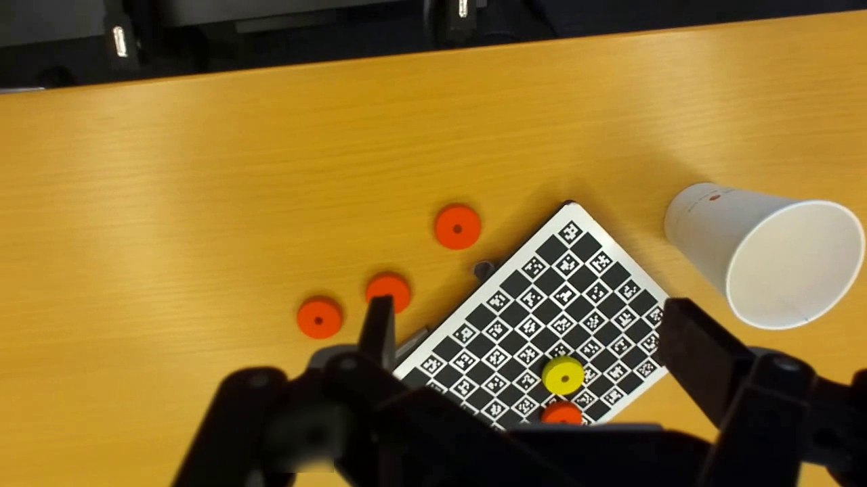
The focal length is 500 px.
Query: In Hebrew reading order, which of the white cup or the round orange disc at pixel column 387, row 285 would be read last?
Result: the round orange disc
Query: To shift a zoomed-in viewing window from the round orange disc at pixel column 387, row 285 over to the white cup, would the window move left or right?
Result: right
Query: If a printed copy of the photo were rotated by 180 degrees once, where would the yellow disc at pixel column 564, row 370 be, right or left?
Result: left
